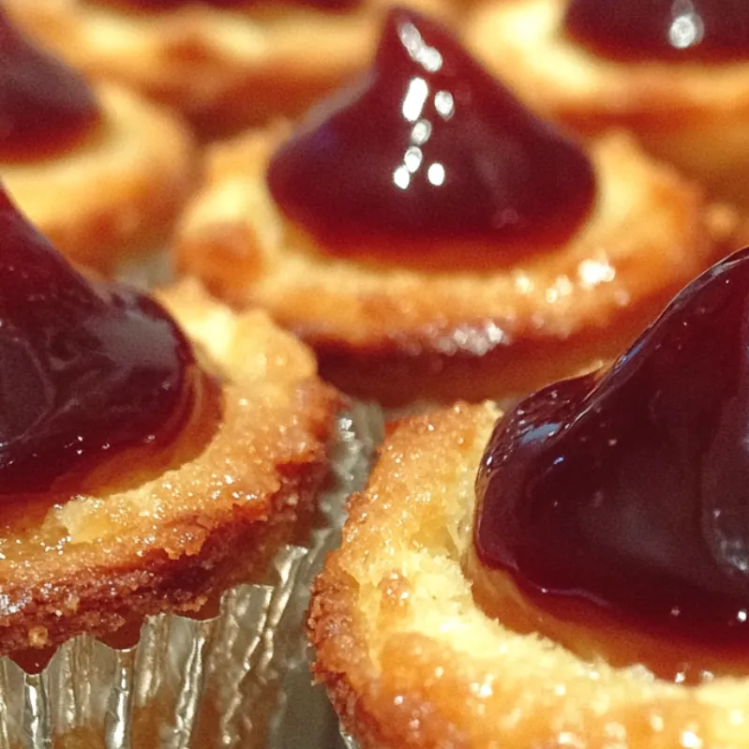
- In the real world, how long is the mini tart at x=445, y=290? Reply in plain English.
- Approximately 5.9 centimetres.
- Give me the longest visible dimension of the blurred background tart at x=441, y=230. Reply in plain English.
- Probably 5.8 centimetres.
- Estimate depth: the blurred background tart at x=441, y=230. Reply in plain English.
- About 21.3 centimetres from the camera.
